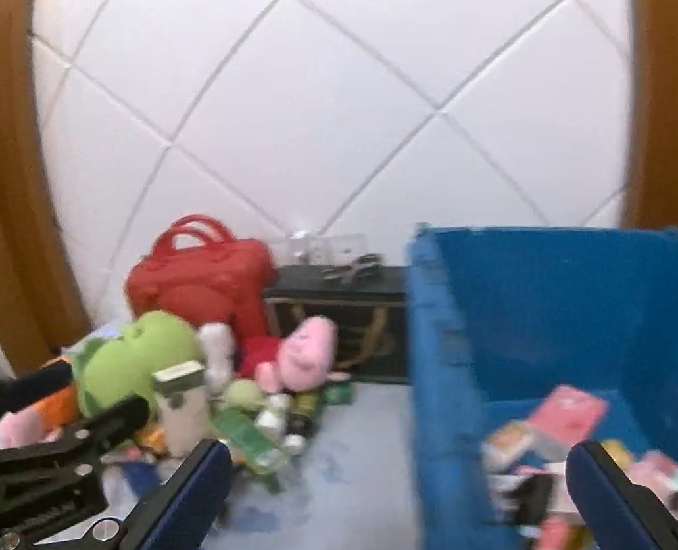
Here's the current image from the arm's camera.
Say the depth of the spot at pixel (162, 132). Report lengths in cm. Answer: approx. 85.1 cm
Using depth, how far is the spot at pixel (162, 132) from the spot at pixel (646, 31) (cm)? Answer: approx. 106.8 cm
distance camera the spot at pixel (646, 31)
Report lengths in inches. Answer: approx. 20.8 in
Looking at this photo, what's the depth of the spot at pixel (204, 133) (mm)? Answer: approx. 844 mm
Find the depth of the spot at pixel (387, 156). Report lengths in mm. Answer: approx. 824 mm
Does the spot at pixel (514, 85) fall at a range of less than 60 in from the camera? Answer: yes
